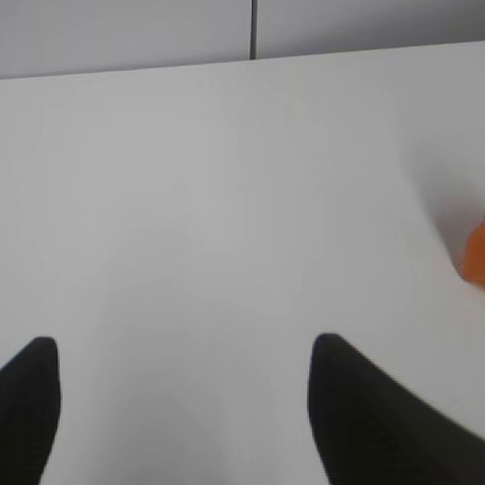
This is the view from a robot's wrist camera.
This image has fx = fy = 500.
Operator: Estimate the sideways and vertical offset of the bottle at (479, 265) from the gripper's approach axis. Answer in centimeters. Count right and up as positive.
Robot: 24.1, -9.8
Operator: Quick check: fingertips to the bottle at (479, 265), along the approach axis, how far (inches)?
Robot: 10.5
